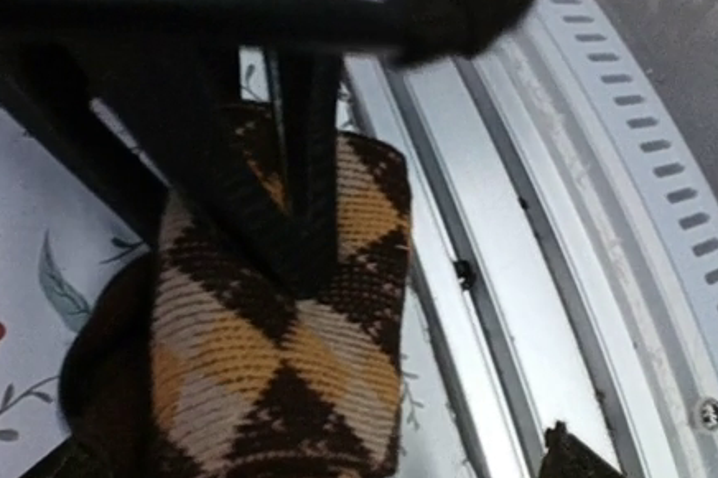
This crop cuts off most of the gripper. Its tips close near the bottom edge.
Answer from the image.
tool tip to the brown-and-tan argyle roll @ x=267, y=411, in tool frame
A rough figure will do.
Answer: Left: 9 millimeters, up: 19 millimeters and back: 2 millimeters
